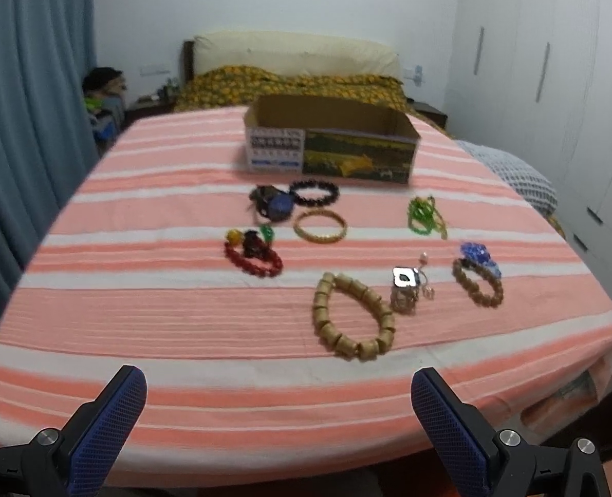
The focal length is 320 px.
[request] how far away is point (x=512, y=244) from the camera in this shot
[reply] 428 mm, roughly.
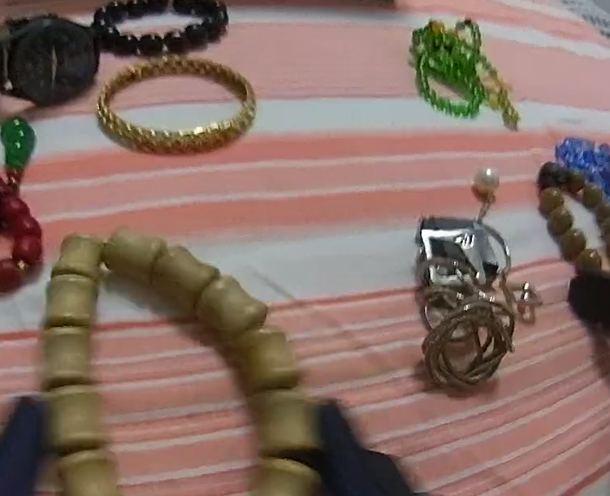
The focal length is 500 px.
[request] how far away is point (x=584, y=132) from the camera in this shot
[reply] 274 mm, roughly.
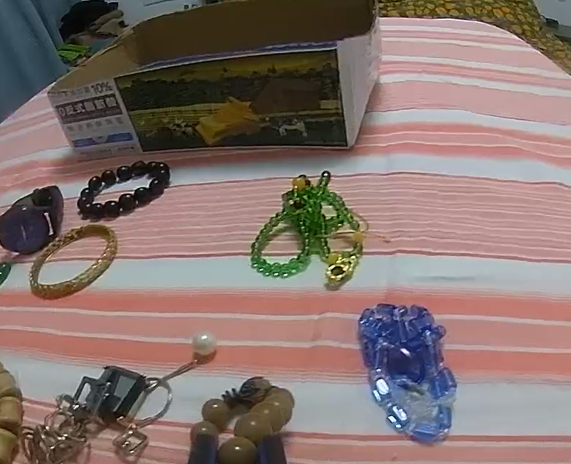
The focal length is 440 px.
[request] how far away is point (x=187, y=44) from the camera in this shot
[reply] 509 mm, roughly.
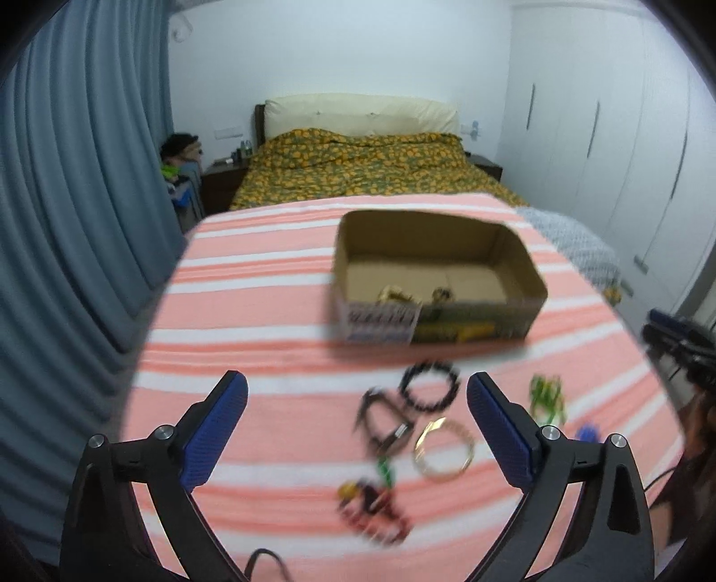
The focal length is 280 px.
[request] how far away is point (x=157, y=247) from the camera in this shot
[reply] 1448 mm, roughly.
